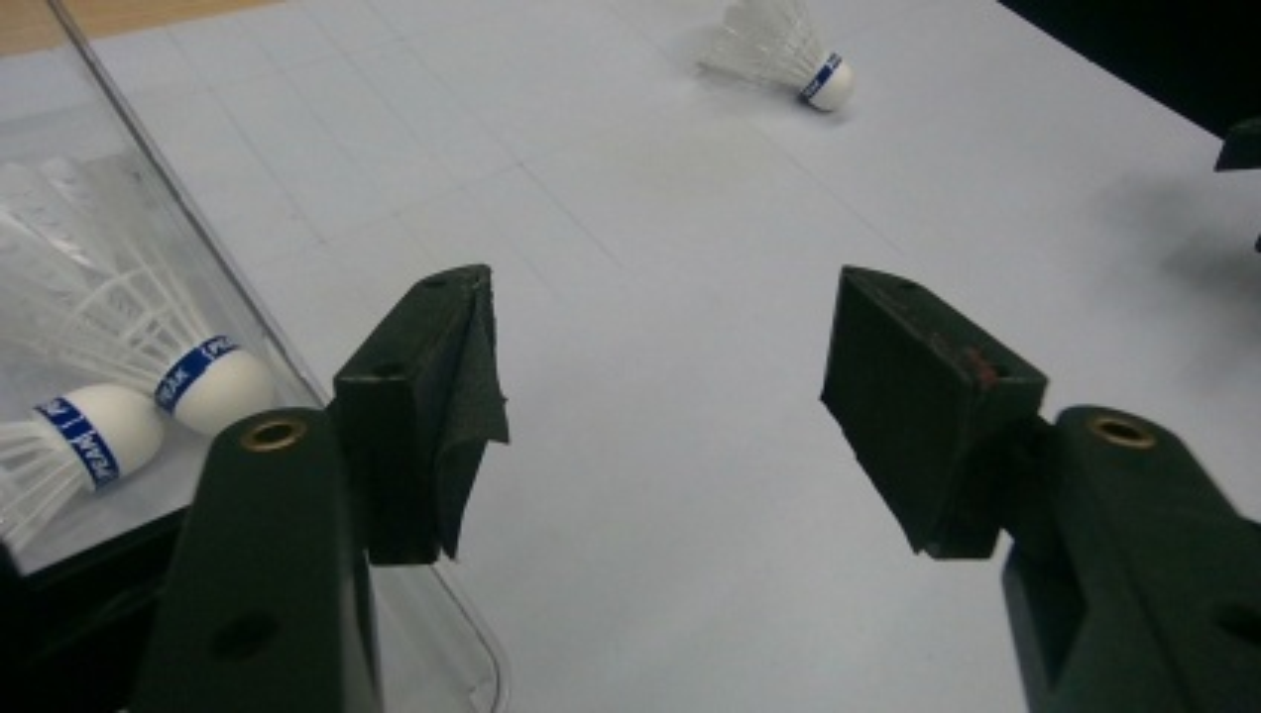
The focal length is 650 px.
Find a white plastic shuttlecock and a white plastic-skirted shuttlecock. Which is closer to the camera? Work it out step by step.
White plastic shuttlecock: pixel (768, 49), depth: about 32.6 cm
White plastic-skirted shuttlecock: pixel (90, 438), depth: about 16.2 cm
Compare the depths: 16.2 < 32.6
Answer: white plastic-skirted shuttlecock
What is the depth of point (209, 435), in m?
0.182
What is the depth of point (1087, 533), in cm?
6.3
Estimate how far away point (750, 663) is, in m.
0.189
